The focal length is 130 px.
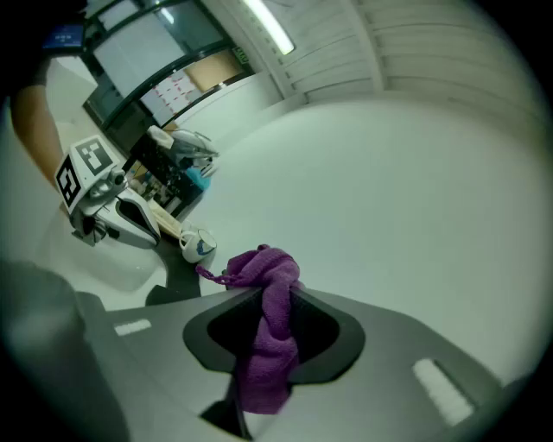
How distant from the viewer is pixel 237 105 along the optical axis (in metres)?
1.605

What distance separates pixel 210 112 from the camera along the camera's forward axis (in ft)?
4.925

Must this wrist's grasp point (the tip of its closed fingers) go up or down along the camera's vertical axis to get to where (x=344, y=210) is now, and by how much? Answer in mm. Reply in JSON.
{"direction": "up", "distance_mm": 76}

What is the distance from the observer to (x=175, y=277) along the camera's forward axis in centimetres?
26.6

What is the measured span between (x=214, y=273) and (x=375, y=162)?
0.555 meters

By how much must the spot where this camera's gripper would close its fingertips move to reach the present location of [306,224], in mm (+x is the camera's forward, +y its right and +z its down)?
(185, 71, -46)

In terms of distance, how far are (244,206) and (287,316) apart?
419mm

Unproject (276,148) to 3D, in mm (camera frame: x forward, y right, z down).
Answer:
(730, -6, -436)

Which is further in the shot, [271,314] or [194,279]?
[194,279]

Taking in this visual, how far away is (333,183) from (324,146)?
10.97 inches

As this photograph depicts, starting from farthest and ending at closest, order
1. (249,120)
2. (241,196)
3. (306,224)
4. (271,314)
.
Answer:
1. (249,120)
2. (241,196)
3. (306,224)
4. (271,314)

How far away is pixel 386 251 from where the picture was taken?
0.564 feet

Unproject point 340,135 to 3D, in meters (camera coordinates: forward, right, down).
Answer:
(0.505, 0.285, -0.391)

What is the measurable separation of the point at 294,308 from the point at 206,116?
2417mm

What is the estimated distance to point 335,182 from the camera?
1.087 ft

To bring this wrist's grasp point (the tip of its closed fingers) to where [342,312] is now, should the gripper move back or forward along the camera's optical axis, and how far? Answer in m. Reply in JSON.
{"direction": "back", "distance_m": 0.050}

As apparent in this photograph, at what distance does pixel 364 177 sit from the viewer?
0.293 m

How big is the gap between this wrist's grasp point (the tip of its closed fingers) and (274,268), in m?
0.013

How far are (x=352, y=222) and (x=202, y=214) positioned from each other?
2.182ft

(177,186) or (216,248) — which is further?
(177,186)

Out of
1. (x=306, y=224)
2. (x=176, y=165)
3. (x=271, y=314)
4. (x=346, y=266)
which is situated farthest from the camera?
(x=176, y=165)

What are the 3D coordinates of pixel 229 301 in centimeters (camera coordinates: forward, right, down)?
(7.1, -3.0, 5.1)

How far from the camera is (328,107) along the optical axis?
99.0 centimetres

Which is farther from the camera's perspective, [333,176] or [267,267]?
[333,176]

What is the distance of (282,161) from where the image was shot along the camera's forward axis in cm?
57.3

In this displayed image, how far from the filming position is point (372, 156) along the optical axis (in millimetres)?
325

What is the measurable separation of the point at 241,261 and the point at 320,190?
295mm
